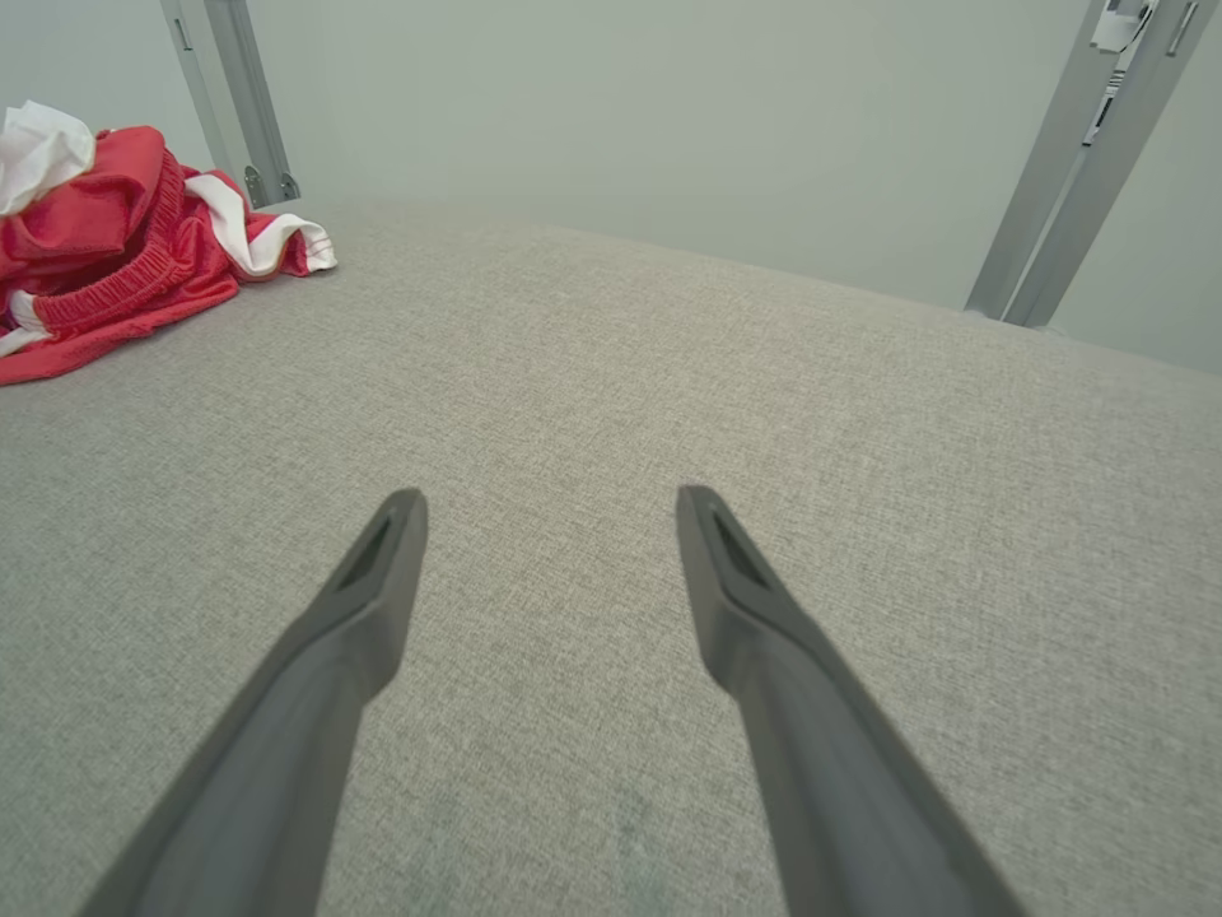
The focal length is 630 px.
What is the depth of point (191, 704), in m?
0.198
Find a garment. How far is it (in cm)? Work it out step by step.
Location: (23, 240)
Edge pixels: (36, 377), (95, 135)
Size in the image = sqrt((95 - 36)^2 + (377 - 135)^2) = 249 px
Physical size: about 13.3 cm
Distance from the camera = focal length * physical size / size in the image = 630 * 13.3 / 249 = 33.7 cm
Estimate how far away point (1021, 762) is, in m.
0.163
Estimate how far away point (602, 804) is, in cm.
16.5
